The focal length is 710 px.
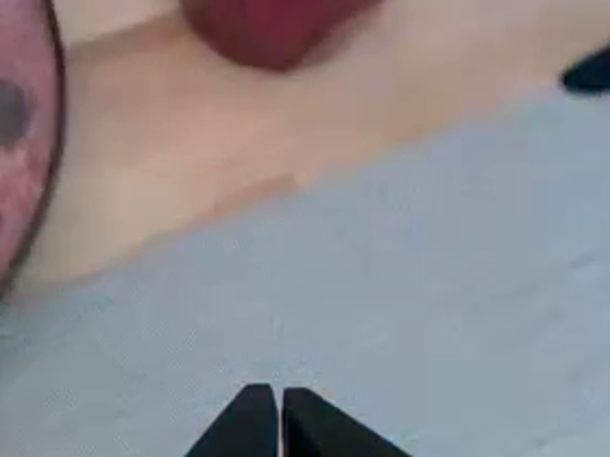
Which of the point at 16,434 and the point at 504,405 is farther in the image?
the point at 504,405

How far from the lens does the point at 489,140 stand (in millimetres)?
278

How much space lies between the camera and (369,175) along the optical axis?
9.99 inches

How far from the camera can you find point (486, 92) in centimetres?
28.4

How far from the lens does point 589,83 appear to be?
305 millimetres

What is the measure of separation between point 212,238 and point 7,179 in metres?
0.066

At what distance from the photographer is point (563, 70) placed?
302mm

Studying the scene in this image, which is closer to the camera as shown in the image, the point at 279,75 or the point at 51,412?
the point at 51,412

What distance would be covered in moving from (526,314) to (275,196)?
100 mm

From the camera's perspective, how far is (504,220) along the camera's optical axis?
0.269 m

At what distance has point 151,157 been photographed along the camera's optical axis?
0.226m

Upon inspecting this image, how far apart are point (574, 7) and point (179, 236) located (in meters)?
0.199

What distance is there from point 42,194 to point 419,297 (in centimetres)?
13.0

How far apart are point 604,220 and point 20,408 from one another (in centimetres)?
22.4

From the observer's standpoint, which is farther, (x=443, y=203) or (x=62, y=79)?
(x=443, y=203)

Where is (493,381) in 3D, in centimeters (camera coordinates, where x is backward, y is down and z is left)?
(-24.7, 5.3, -6.4)

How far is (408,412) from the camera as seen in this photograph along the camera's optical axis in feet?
0.761

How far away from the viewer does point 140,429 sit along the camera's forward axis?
0.651ft

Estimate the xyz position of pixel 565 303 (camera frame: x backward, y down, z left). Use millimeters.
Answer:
(-268, 28, -94)

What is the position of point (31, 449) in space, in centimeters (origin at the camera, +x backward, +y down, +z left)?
(-18.6, 6.2, 7.7)

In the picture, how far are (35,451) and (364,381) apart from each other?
0.105 m
